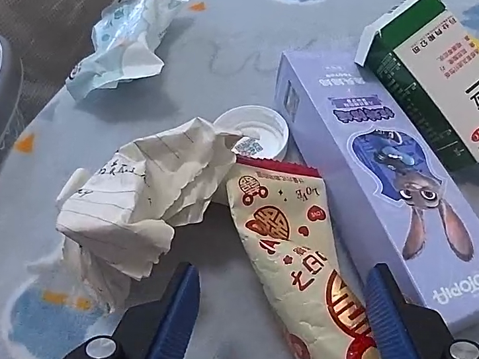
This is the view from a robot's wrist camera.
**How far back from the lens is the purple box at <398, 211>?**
14.2 cm

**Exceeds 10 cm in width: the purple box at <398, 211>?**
no

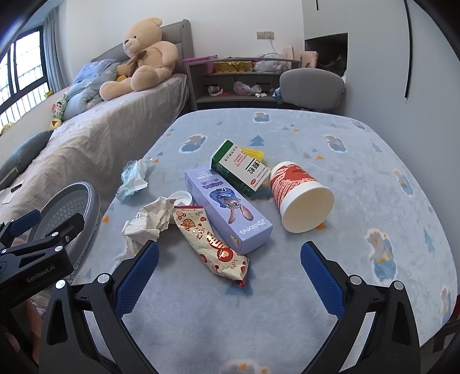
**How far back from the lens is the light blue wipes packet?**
27.7 cm

